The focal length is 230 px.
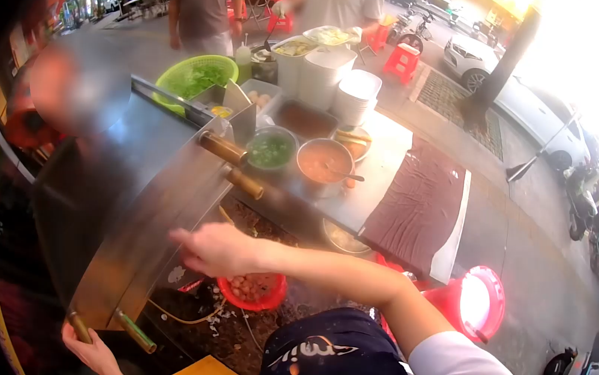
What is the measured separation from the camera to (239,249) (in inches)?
10.43

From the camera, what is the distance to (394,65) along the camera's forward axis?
10.000 ft

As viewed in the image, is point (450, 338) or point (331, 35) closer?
point (450, 338)

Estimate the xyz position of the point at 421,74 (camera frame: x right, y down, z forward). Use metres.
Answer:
(2.101, -2.054, 3.296)

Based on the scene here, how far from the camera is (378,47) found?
3.58 metres

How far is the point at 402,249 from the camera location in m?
0.68

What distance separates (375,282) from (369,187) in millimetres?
553

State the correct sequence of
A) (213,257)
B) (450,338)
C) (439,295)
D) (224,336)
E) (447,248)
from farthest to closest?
(224,336), (439,295), (447,248), (213,257), (450,338)

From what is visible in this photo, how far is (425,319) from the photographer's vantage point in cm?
21.8

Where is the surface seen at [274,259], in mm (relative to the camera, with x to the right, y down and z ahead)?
(-31, 87, 272)

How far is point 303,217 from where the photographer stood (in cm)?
108.5

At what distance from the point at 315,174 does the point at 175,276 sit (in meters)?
0.68

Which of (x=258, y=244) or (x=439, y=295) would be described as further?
(x=439, y=295)

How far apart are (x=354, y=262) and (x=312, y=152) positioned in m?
0.47

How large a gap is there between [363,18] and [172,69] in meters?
0.96

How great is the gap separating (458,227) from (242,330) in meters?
1.31

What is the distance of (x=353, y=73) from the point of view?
827 mm

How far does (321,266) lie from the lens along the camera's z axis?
282 mm

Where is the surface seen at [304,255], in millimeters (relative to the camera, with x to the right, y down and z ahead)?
(6, 88, 290)

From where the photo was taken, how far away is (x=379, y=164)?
2.810 ft

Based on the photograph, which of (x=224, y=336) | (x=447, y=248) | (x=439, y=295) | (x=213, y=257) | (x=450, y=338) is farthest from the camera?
(x=224, y=336)

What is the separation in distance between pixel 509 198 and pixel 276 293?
10.049ft
